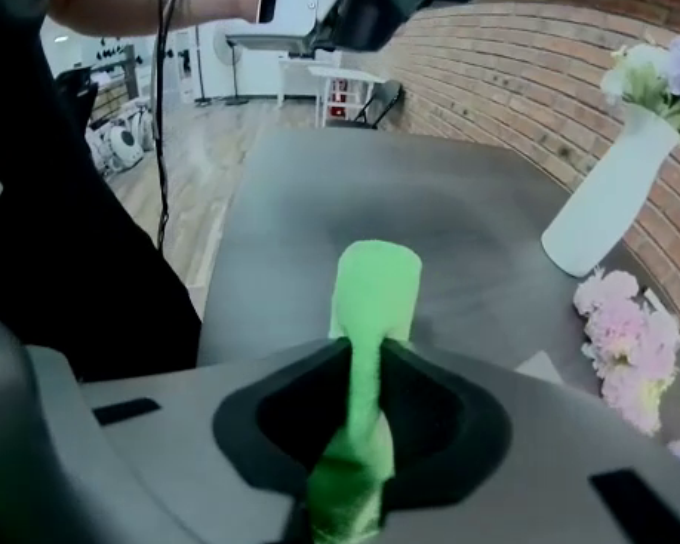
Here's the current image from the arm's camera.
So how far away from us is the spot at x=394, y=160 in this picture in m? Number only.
0.374
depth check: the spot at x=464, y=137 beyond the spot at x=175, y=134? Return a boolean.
false
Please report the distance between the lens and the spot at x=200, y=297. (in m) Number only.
1.042
